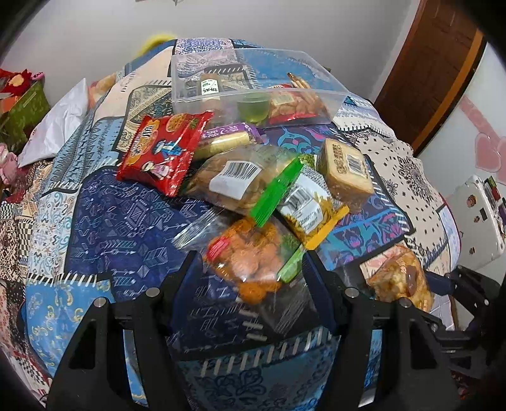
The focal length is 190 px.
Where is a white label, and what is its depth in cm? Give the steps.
Pixel: (236, 176)
Opposite edges: (222, 194), (246, 161)
Apparent size = √((246 − 222)² + (194 − 161)²) = 41 px
Real size ≈ 3.1 cm
Depth = focal length × real size / apparent size = 190 × 3.1 / 41 = 14.4 cm
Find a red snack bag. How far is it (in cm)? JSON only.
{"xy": [158, 156], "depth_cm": 16.7}
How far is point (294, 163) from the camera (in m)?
0.161
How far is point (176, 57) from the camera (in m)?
0.237
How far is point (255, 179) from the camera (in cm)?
13.3
